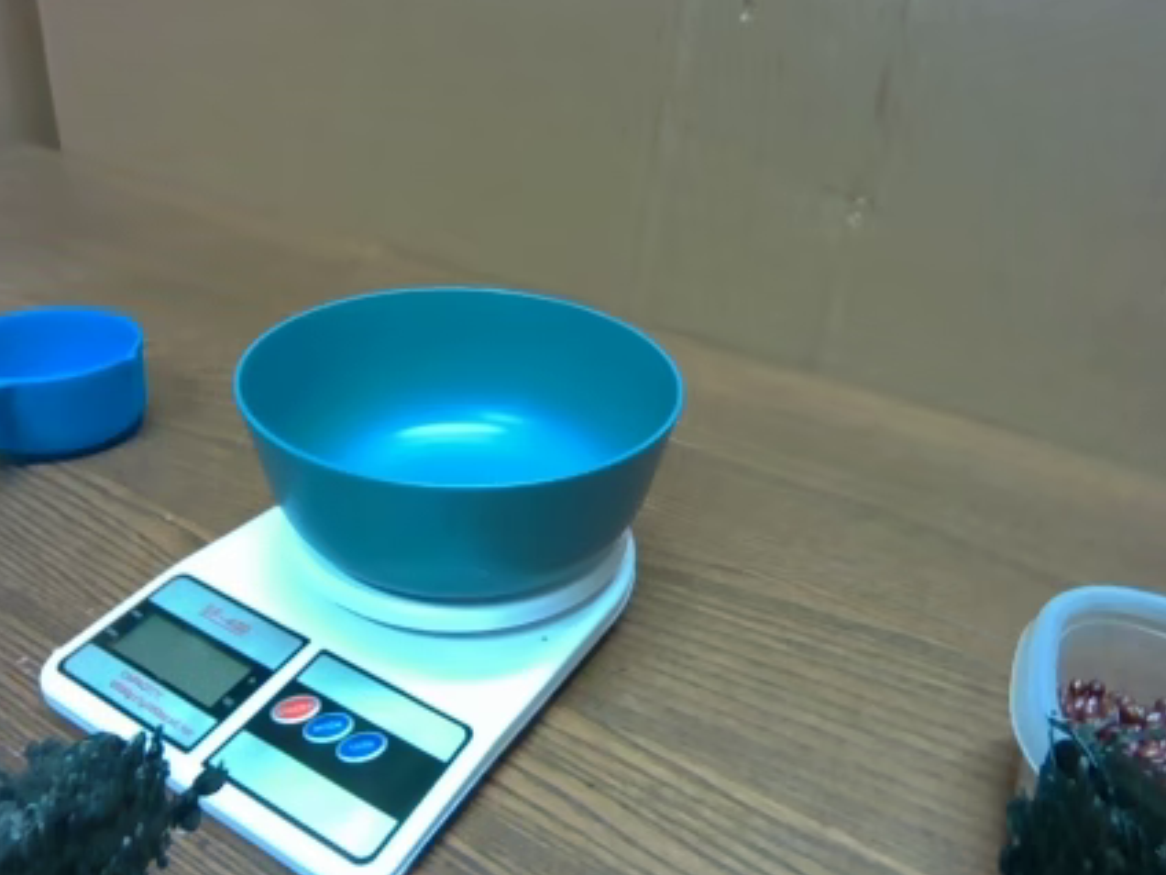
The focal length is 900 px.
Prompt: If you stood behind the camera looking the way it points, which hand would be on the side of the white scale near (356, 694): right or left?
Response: left

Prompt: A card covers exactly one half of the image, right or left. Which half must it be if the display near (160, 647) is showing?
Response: right

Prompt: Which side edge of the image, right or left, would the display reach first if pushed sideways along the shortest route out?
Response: left

